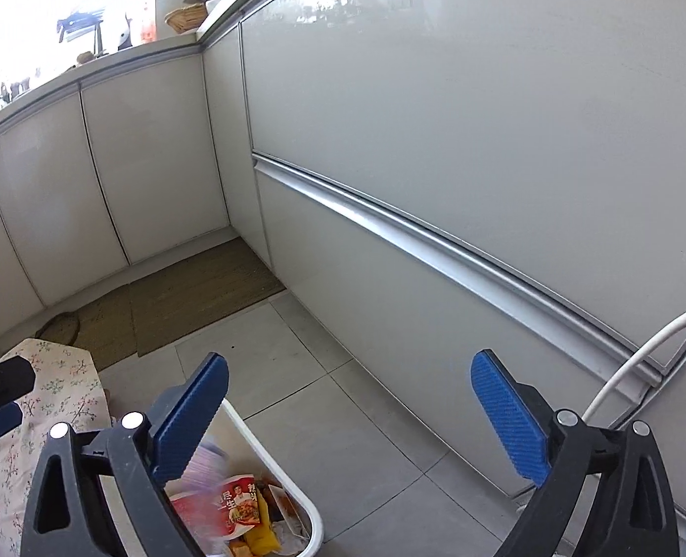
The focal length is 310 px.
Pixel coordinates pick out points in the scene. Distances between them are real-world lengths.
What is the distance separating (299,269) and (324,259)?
0.13 metres

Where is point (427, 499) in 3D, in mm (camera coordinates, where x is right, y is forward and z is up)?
(139, 401, -375)

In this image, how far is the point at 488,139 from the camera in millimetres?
188

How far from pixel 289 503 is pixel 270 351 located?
0.37 m

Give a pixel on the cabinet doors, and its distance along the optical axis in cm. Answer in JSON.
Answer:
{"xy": [480, 108], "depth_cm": 18.1}

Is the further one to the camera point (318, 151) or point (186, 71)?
point (186, 71)

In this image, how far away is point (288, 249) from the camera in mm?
615

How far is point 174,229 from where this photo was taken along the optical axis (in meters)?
0.91

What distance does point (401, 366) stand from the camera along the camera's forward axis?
0.42m

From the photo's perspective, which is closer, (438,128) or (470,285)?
(438,128)

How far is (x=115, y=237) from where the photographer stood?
780 millimetres

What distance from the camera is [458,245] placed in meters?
0.26

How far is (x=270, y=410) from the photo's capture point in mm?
560

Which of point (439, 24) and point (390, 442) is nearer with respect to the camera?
point (439, 24)

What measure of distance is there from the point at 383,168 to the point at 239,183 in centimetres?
56.5

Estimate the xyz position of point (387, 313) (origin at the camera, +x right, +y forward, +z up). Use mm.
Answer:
(58, 397, -46)

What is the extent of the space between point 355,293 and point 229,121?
0.54m

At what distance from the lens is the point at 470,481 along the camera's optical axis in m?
0.41
